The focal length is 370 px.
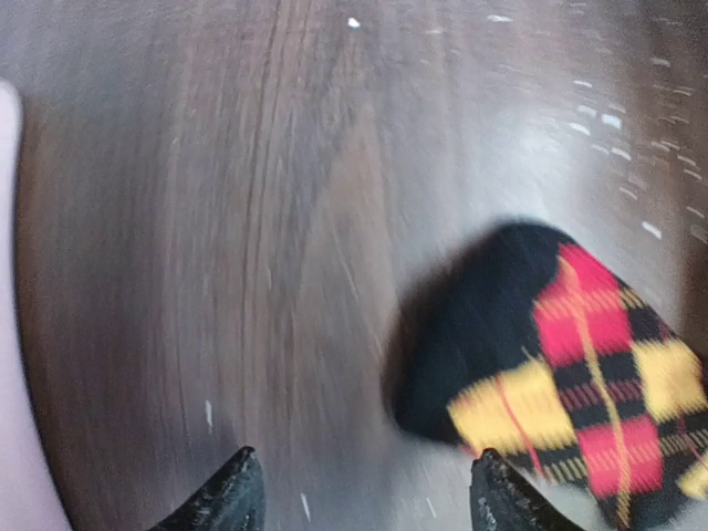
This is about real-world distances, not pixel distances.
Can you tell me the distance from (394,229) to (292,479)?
89 mm

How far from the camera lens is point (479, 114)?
0.10m

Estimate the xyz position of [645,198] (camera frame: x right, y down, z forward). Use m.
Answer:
(0.100, -0.028, 0.105)

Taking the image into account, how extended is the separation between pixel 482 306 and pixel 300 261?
54 millimetres

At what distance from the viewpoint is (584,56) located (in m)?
0.10

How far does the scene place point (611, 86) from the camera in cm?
9.9

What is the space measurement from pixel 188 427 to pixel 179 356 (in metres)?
0.03

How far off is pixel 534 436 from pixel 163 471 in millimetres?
133

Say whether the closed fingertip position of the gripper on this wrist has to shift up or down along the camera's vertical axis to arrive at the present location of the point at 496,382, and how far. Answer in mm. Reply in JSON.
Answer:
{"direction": "up", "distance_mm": 21}

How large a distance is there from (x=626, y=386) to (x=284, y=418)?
121mm

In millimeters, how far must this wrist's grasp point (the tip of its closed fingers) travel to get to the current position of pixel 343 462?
22

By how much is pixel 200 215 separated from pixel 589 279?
12.1 centimetres

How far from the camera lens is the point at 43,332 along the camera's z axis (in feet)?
0.34

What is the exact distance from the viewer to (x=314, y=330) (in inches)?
4.18

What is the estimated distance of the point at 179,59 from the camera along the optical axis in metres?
0.09

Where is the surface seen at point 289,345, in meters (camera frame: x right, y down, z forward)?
(-0.022, 0.020, 0.107)

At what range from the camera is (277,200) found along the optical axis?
0.10 m

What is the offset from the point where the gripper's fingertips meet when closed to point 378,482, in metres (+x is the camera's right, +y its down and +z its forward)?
(0.004, 0.017, 0.021)

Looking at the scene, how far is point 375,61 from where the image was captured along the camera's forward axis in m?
0.10

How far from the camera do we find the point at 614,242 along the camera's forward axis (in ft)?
0.35

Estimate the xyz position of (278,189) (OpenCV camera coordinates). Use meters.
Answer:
(-0.024, -0.024, 0.101)

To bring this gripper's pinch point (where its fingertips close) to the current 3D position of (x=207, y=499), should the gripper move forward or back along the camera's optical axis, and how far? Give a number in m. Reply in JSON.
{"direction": "back", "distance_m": 0.029}
